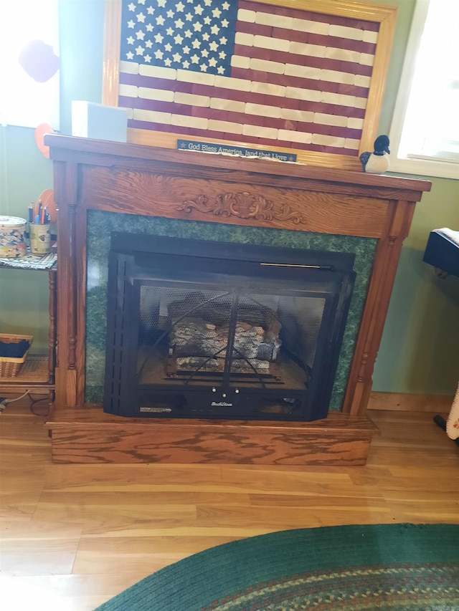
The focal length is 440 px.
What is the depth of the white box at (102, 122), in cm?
136.6
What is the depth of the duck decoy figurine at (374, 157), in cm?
143.0
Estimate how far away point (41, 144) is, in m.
1.546
